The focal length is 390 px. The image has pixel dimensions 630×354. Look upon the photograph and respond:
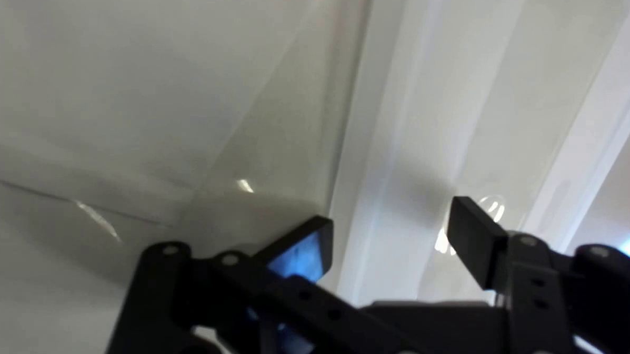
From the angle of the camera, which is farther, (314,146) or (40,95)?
(314,146)

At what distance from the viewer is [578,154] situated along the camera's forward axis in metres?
0.206

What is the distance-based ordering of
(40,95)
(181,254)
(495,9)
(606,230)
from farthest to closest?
(606,230) → (495,9) → (181,254) → (40,95)

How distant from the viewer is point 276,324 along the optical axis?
0.314 feet

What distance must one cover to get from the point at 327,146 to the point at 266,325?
5.9 centimetres

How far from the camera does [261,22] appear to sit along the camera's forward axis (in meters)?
0.103

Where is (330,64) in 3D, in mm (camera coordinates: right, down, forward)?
(5, -34, 116)

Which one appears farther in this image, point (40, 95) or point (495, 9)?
point (495, 9)

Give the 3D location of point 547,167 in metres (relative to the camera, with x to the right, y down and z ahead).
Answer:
(0.119, -0.005, 0.198)

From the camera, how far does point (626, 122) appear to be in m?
0.214

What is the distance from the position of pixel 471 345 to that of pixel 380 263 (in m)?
0.089

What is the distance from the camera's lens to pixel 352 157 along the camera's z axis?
136mm

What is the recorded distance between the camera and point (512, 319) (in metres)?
0.081

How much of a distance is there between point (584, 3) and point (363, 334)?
6.33 inches

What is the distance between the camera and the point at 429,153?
153 millimetres

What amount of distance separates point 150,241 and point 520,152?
16.3 centimetres

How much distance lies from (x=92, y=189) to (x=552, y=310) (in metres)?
0.117

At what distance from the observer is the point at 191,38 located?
98 mm

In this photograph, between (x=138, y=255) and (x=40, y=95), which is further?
(x=138, y=255)

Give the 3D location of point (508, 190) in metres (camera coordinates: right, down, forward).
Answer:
(0.095, 0.007, 0.192)

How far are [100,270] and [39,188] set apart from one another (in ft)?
0.105

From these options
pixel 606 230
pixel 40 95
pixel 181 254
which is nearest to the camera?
pixel 40 95

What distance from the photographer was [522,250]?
0.384ft
